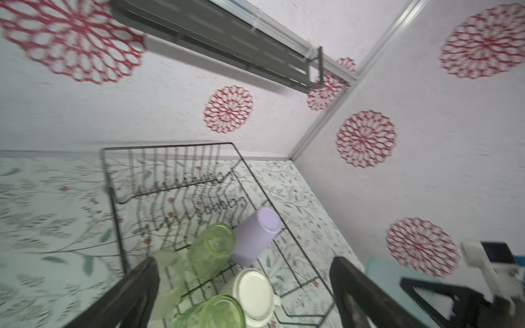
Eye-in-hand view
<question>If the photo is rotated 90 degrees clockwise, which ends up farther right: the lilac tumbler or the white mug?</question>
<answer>the lilac tumbler</answer>
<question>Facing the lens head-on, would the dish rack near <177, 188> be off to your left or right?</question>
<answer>right</answer>
